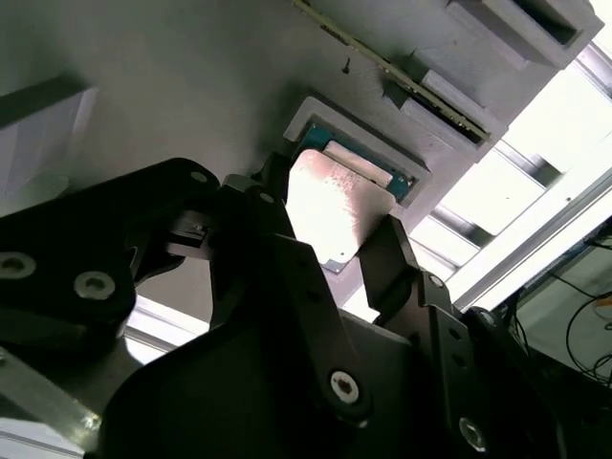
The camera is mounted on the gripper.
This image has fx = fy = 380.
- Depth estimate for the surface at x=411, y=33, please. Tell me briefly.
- Seen from the camera, the surface at x=411, y=33 lies at a depth of 13.0 cm.
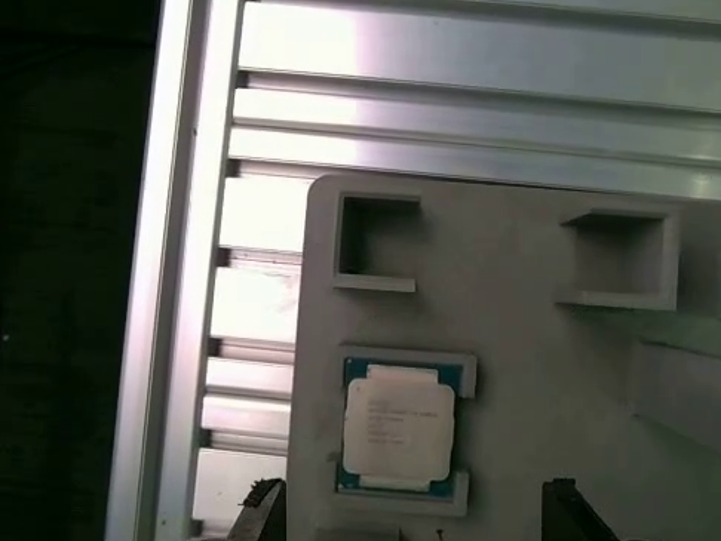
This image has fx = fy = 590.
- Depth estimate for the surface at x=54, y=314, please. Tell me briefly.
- Seen from the camera, the surface at x=54, y=314 lies at a depth of 111.8 cm.
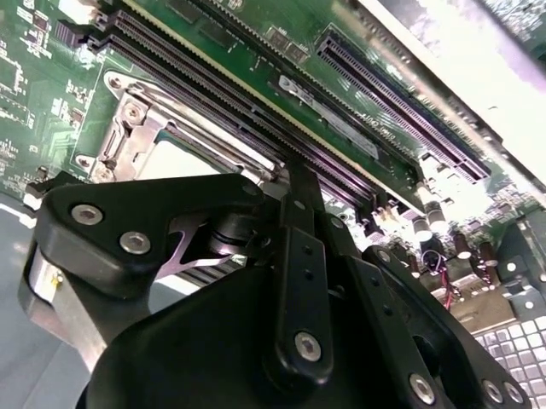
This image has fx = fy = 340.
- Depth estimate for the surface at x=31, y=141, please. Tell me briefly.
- Seen from the camera, the surface at x=31, y=141 lies at a depth of 17.6 cm.
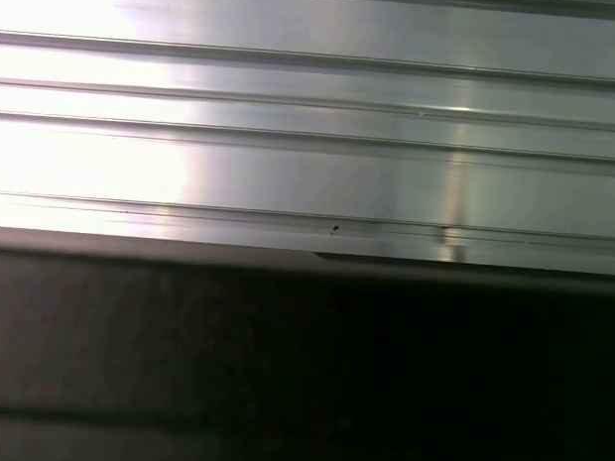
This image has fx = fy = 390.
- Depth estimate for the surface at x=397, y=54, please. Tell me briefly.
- Seen from the camera, the surface at x=397, y=54 lies at a depth of 18.2 cm.
